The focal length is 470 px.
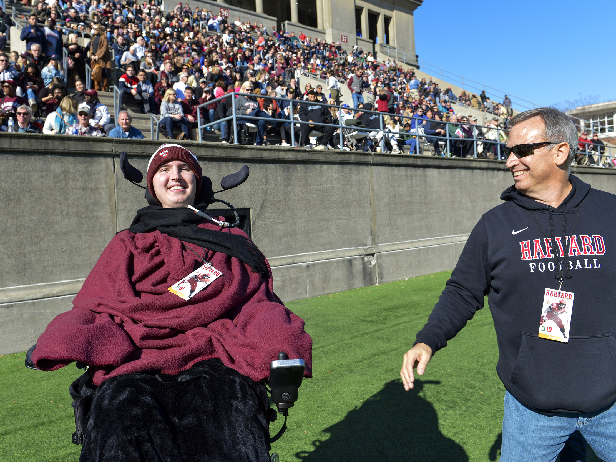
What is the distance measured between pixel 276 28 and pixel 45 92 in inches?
987

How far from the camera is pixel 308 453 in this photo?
3.25m

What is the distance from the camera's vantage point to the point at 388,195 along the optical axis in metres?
10.1

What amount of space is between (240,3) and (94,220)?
35984mm

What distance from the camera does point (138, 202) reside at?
6769mm

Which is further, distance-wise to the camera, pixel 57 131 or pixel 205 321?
pixel 57 131

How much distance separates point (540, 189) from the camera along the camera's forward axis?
2054mm

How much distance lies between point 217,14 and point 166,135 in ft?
68.7

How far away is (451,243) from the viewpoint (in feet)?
37.6

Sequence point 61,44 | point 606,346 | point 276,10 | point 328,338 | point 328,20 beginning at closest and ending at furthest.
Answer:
point 606,346 < point 328,338 < point 61,44 < point 328,20 < point 276,10

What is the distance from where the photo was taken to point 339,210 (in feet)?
30.1

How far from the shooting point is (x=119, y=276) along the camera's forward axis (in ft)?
7.62

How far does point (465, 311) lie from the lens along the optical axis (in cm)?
217

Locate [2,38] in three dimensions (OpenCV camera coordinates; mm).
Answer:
(-7404, -4663, 11590)

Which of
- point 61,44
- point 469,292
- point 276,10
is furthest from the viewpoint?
point 276,10

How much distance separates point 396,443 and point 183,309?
1.97 metres

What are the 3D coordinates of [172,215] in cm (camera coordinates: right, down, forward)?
(-73, -8, 258)

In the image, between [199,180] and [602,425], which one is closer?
[602,425]

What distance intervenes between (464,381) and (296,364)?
2.98 metres

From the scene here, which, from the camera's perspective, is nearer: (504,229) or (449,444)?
(504,229)

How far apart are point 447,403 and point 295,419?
126 centimetres

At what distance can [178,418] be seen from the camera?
1.90 meters

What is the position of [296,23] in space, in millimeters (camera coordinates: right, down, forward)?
(-800, -14367, 32797)
